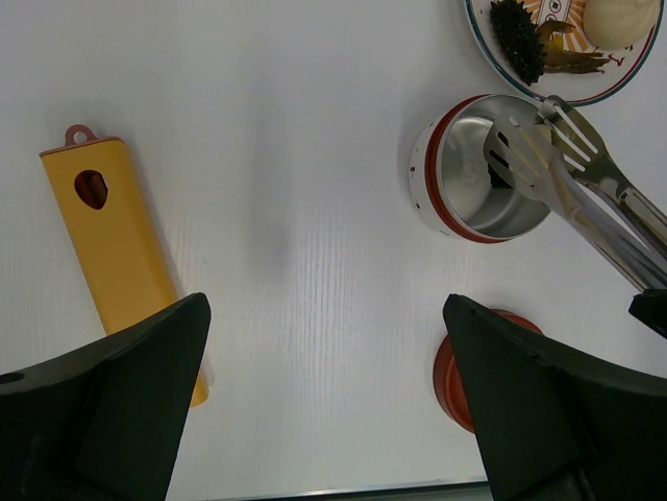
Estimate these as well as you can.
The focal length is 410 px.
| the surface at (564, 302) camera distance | 391 millimetres |
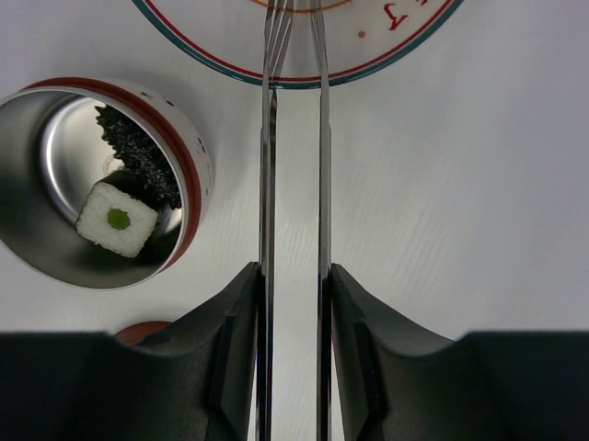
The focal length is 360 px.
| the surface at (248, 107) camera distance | 216 millimetres |
